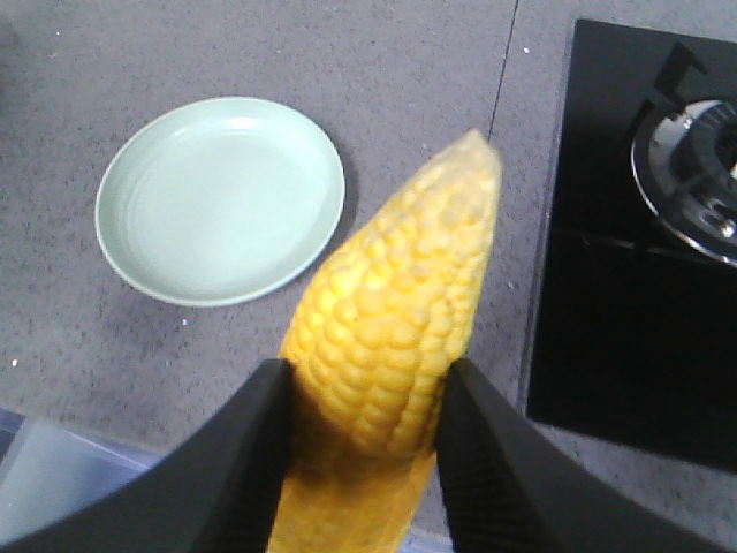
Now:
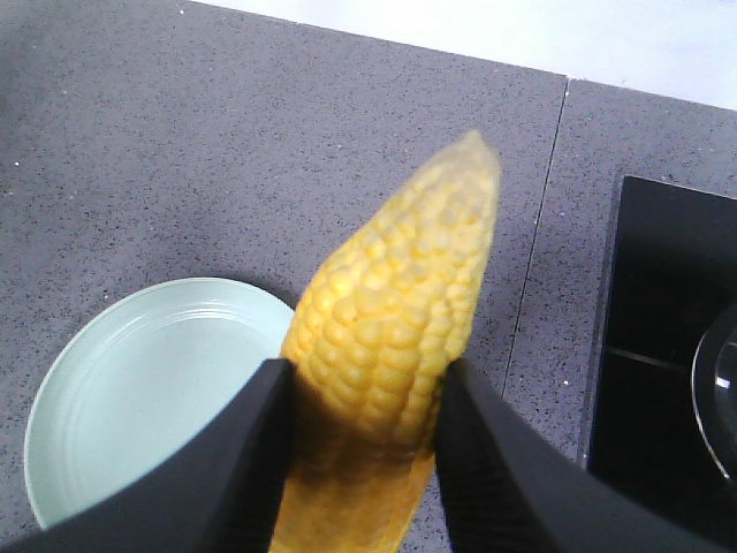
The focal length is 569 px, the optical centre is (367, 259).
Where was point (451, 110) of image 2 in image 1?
out of view
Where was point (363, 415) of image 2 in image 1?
moved
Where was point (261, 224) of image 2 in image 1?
[274, 69]
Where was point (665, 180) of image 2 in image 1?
[610, 19]
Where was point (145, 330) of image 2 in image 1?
[185, 141]
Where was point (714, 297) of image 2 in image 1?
[650, 101]
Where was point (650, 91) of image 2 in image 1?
out of view
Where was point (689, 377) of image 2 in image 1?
[630, 156]
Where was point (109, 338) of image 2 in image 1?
[156, 146]
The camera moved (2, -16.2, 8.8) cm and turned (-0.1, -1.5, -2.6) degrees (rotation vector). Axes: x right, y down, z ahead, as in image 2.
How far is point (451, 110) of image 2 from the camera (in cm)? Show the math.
Match in image 1: out of view, so can't triangulate
Depth by eye ≈ 52.8 cm
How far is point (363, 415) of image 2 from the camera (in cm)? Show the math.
Match in image 1: it moved, so can't triangulate
Depth by eye ≈ 10.6 cm
